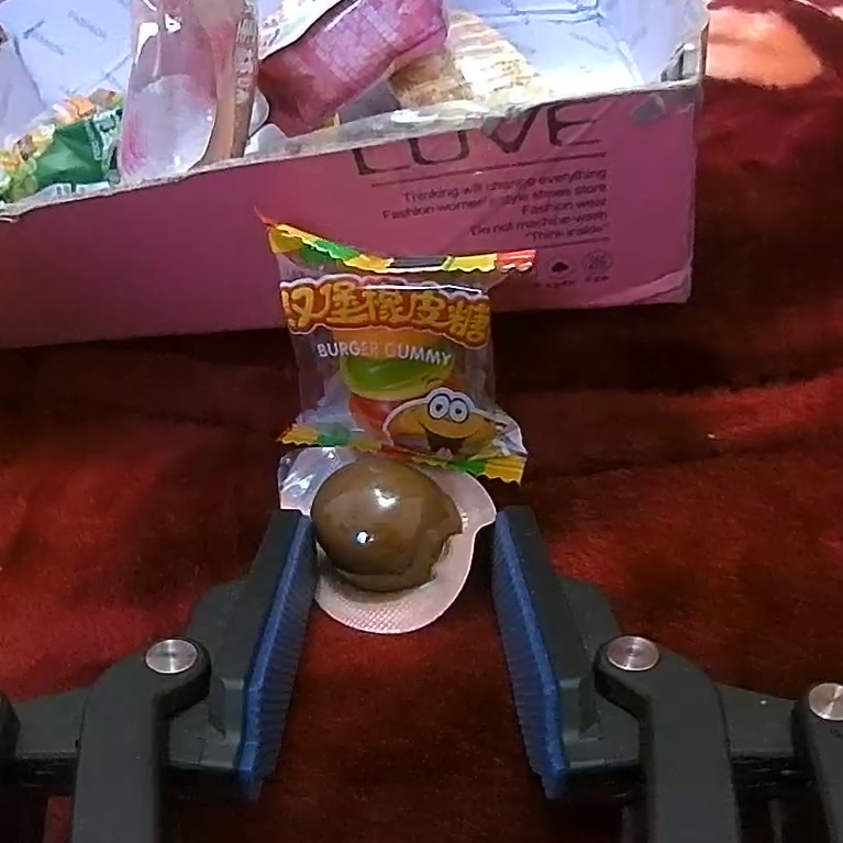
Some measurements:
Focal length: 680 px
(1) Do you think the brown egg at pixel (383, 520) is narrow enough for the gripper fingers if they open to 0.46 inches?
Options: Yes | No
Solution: No
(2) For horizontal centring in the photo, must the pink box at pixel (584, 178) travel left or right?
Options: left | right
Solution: left
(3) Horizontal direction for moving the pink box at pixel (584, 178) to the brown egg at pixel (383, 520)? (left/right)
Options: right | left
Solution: left
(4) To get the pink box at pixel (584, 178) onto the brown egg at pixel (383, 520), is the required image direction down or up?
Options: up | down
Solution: down
